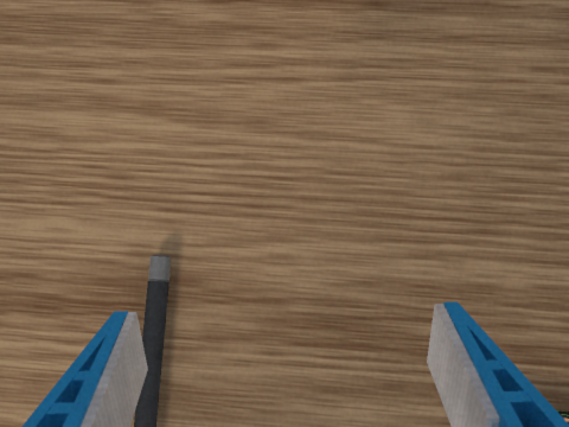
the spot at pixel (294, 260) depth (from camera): 22.3 cm.
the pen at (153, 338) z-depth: 21.2 cm.
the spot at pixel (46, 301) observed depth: 22.5 cm.
